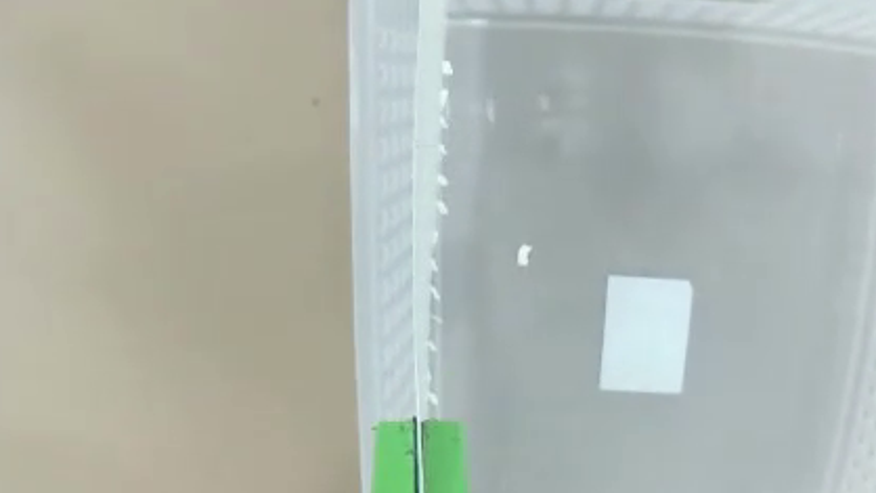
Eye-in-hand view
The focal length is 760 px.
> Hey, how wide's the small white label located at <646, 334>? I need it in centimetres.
3.5 cm
